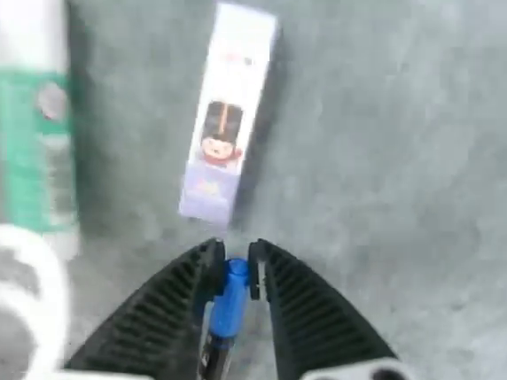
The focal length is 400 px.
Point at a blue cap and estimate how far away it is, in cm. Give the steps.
Location: (227, 315)
Opposite edges: (222, 336), (239, 258)
Apparent size = sqrt((239 - 222)**2 + (336 - 258)**2) = 80 px
Physical size ~ 2.7 cm
Distance from the camera = focal length * physical size / apparent size = 400 * 2.7 / 80 = 13.5 cm
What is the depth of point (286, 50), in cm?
11.9
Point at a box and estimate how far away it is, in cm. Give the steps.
Location: (245, 34)
Opposite edges: (208, 220), (249, 8)
Apparent size = sqrt((249 - 208)**2 + (220 - 8)**2) = 216 px
Physical size ~ 6.1 cm
Distance from the camera = focal length * physical size / apparent size = 400 * 6.1 / 216 = 11.3 cm
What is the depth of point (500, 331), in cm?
15.2
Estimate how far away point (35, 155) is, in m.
0.118
